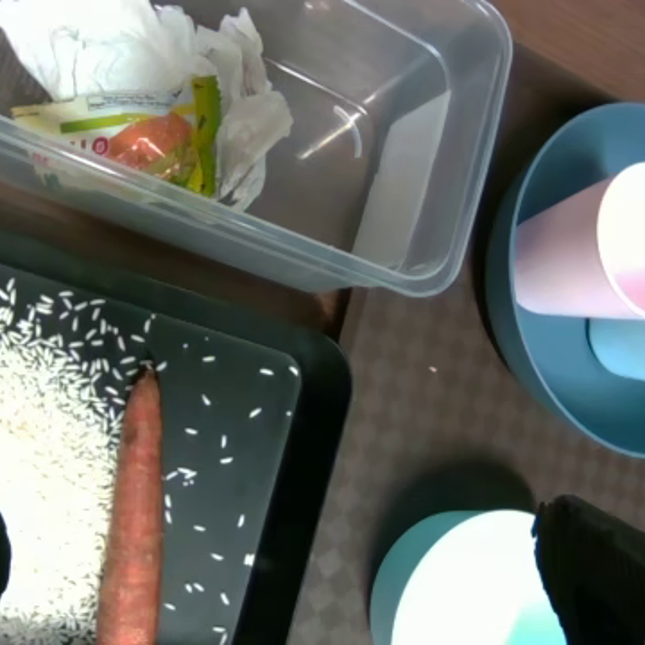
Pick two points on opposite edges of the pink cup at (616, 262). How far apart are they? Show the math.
True span ≈ 6.8 cm
Endpoints: (616, 174), (616, 318)
Span in the image = 318 − 174 = 144 px
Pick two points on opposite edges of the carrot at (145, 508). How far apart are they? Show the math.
True span ≈ 2.1 cm
Endpoints: (114, 506), (162, 510)
Span in the image = √((162 − 114)² + (510 − 506)²) = 48 px
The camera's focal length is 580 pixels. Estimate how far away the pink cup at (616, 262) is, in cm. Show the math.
Depth = focal length × true span ÷ span in the image = 580 × 6.8 ÷ 144 = 27.4 cm
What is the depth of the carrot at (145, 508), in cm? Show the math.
Depth = focal length × true span ÷ span in the image = 580 × 2.1 ÷ 48 = 25.4 cm
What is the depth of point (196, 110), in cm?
24.6
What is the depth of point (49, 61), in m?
0.26
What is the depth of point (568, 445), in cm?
35.8
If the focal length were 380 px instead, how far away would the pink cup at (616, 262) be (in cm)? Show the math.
Depth = focal length × true span ÷ span in the image = 380 × 6.8 ÷ 144 = 17.9 cm
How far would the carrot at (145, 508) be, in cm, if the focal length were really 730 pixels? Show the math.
Depth = focal length × true span ÷ span in the image = 730 × 2.1 ÷ 48 = 31.9 cm
